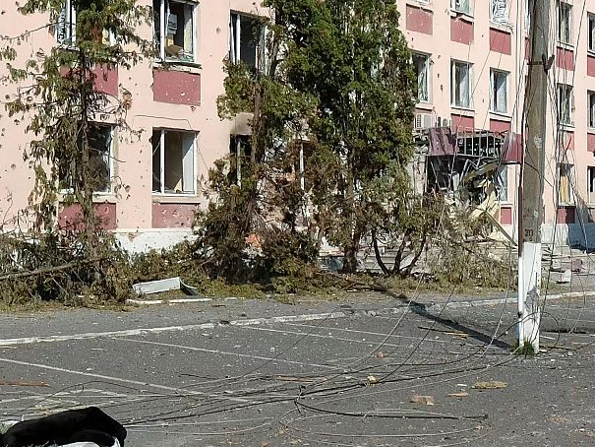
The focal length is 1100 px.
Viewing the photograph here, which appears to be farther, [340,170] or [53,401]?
[340,170]

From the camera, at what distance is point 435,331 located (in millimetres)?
16995

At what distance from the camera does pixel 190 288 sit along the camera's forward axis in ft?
73.3

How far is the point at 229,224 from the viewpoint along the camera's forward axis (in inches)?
894

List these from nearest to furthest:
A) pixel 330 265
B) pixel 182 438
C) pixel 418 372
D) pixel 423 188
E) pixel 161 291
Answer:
pixel 182 438 → pixel 418 372 → pixel 161 291 → pixel 330 265 → pixel 423 188

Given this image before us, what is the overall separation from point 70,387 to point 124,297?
8911 mm

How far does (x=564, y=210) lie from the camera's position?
128 feet

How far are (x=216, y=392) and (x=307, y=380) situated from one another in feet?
4.16

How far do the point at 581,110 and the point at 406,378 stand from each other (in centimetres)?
3135

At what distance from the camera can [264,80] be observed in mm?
23226

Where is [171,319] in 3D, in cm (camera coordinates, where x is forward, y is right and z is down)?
(1780, -200, 153)

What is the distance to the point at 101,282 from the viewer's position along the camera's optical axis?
20.0 metres

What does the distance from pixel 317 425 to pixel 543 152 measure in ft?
21.8

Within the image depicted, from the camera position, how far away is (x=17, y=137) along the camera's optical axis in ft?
73.2

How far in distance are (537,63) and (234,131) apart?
13.4 meters

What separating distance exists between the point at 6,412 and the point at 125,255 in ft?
35.0

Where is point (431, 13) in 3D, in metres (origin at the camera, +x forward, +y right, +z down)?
(33.81, 4.12, -6.46)

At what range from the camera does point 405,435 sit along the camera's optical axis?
895 centimetres

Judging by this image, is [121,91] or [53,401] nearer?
[53,401]

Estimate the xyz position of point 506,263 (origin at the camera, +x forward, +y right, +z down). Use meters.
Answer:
(26.56, 5.09, 0.97)

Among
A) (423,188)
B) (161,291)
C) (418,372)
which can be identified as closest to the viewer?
(418,372)

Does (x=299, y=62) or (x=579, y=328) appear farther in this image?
(x=299, y=62)

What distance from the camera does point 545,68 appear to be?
47.4 ft
